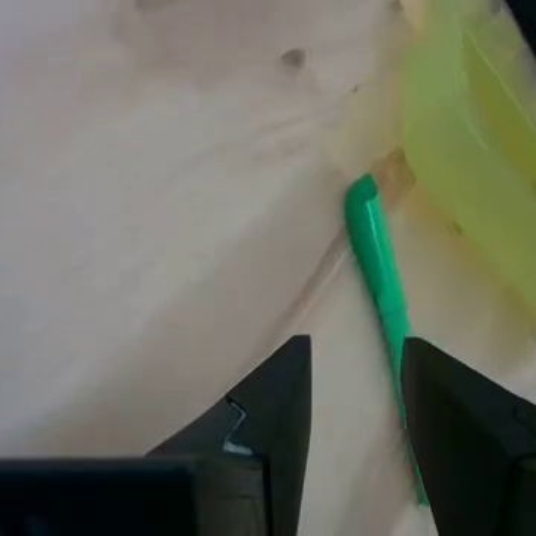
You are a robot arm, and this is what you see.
Prompt: how much do we translate the arm in the plane normal to the approach direction to target the slim green marker
Response: Right 1.2cm; up 0.3cm.

Prompt: How far to go forward till I'm level with the slim green marker?
a) 48.0cm
b) 10.1cm
c) 22.0cm
Response: b) 10.1cm

